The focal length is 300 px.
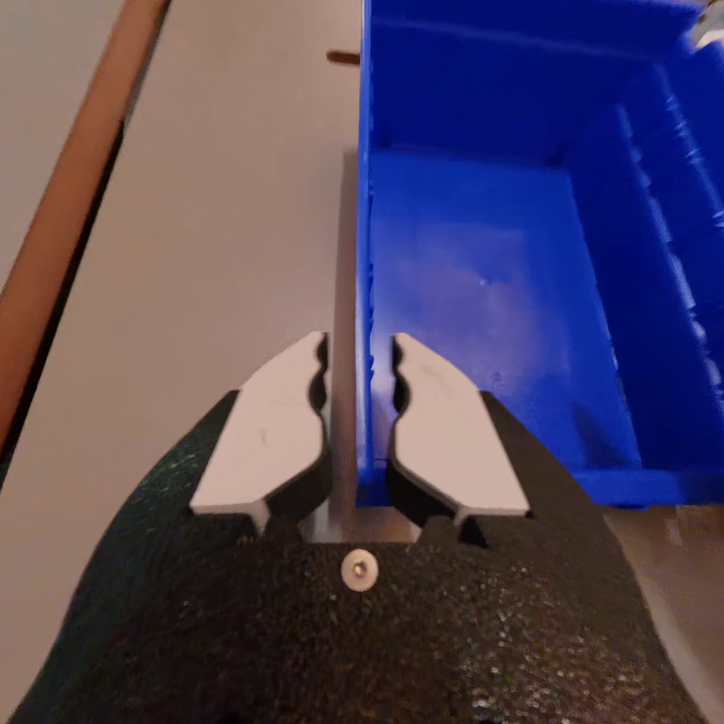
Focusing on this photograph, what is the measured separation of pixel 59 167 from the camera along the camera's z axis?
0.20 meters

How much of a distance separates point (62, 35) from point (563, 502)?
425 mm

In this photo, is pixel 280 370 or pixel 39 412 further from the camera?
pixel 39 412

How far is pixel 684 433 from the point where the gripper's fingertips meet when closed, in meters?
0.20

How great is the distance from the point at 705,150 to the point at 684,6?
92 mm

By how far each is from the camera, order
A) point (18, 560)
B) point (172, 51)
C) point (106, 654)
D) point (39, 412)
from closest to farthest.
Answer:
point (106, 654) → point (18, 560) → point (39, 412) → point (172, 51)

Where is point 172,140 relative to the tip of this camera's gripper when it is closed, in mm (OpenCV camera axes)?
(-153, -169, 103)

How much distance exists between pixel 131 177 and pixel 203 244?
0.08 metres

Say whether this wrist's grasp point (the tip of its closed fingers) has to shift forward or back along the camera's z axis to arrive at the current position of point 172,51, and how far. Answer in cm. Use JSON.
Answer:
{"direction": "forward", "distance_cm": 13.2}

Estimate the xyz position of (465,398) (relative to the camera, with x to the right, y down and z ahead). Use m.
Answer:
(0.031, 0.011, 0.090)

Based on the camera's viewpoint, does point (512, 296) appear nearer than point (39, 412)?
No

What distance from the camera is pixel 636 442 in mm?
205

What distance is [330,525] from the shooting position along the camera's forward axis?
175 millimetres

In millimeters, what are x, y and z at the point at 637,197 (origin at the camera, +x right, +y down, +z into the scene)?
(193, -116, 213)

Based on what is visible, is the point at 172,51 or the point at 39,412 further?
the point at 172,51

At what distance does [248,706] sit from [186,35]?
1.480 feet

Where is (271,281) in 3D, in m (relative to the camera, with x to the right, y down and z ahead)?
(-0.065, -0.058, 0.218)

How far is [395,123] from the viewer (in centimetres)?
24.8

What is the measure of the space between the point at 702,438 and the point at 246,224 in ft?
1.05

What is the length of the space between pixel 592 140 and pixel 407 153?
14.9cm

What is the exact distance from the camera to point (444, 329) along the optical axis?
0.22 metres

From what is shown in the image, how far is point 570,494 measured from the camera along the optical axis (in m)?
0.07

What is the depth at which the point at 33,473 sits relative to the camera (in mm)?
168

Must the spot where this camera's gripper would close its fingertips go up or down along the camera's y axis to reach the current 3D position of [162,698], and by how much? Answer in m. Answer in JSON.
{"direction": "down", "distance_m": 0.052}

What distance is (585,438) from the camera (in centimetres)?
20.3

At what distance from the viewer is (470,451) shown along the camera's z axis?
0.07 meters

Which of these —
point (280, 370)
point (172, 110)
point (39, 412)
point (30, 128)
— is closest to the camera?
point (280, 370)
